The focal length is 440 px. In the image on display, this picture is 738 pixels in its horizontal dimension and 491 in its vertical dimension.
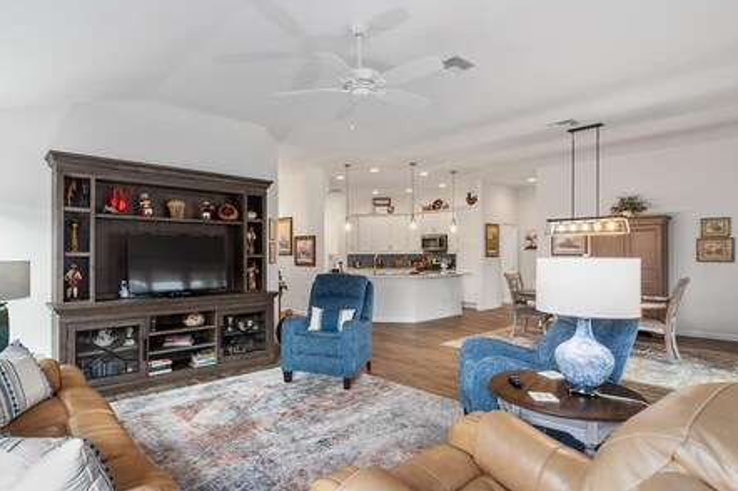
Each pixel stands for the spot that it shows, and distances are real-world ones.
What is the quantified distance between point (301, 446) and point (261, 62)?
2.86 m

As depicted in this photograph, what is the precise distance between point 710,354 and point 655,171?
2909 millimetres

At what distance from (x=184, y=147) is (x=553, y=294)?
402cm

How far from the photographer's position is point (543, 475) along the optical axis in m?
1.54

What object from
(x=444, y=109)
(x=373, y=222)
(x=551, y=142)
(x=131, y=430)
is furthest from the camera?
(x=373, y=222)

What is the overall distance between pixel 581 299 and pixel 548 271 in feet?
0.66

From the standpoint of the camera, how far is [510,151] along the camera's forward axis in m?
7.02

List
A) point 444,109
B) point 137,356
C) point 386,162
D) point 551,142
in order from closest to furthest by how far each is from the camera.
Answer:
point 137,356 → point 444,109 → point 551,142 → point 386,162

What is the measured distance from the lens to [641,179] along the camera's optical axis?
24.2 feet

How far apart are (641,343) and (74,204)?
7080 mm

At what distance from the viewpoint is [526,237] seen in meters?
11.3

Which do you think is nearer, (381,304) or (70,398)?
(70,398)

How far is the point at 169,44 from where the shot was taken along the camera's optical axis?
121 inches

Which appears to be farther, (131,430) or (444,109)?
(444,109)

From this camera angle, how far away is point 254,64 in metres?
3.52

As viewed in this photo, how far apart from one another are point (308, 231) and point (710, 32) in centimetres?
586

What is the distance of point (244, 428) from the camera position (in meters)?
3.06

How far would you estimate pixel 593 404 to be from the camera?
2110 millimetres

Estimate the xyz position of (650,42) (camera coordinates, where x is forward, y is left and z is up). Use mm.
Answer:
(3486, -2032, 1476)

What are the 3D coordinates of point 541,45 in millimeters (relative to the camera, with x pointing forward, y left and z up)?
(3463, -1258, 1473)

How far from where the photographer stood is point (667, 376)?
4.79 metres

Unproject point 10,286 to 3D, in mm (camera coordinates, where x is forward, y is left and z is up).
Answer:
(3045, 2656, -303)

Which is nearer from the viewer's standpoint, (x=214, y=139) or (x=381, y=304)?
(x=214, y=139)
